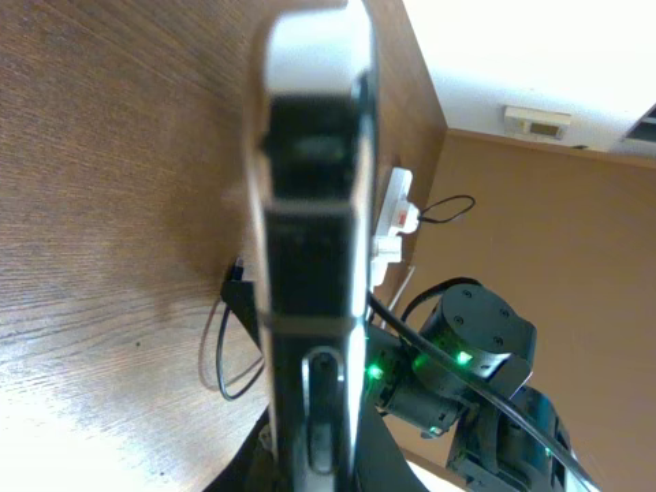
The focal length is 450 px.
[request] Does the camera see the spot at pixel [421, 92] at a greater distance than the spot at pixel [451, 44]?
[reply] yes
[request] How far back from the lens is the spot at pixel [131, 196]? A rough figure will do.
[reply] approx. 27 cm
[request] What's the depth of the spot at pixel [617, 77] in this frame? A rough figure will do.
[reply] approx. 66 cm
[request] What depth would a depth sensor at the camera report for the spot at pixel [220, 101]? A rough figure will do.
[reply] approx. 32 cm
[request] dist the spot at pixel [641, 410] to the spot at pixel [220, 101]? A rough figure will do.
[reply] approx. 105 cm
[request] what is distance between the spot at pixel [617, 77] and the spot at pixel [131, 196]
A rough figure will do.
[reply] approx. 72 cm
